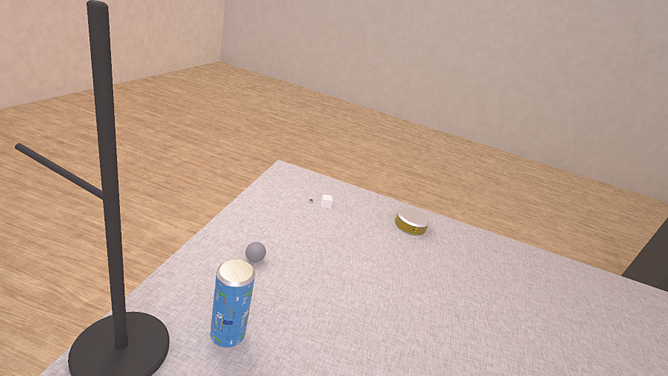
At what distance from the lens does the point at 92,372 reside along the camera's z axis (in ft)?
1.564

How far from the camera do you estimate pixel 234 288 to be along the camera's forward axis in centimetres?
50.1

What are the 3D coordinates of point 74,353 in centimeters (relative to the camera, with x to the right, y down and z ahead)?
(-34.1, 21.8, 49.1)

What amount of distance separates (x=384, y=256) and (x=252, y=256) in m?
0.302

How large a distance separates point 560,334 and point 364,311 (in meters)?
0.413

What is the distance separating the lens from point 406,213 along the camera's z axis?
96.5 cm

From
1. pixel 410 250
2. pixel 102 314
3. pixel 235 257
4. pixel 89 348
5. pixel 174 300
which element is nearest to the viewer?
pixel 89 348

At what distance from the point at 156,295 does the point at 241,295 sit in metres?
0.197

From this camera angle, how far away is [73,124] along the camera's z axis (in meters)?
2.392

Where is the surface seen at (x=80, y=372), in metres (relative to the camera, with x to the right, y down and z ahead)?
(-0.321, 0.233, 0.473)

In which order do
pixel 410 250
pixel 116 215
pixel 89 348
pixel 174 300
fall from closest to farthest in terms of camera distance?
pixel 116 215
pixel 89 348
pixel 174 300
pixel 410 250

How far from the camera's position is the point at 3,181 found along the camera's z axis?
1.776m

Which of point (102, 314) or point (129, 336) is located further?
point (102, 314)

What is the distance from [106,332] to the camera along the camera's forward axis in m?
0.527

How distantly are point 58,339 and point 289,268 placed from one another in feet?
3.162

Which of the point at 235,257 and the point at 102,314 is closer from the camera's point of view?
the point at 235,257

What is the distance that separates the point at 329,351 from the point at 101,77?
0.491m

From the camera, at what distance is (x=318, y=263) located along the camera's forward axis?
30.51 inches

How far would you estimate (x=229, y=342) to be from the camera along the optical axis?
0.555 meters

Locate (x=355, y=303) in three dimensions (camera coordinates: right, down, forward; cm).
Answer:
(4.0, 21.6, 70.3)

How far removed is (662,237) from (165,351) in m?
2.313

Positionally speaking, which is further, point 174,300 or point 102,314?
point 102,314

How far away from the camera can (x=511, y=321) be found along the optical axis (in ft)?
2.490
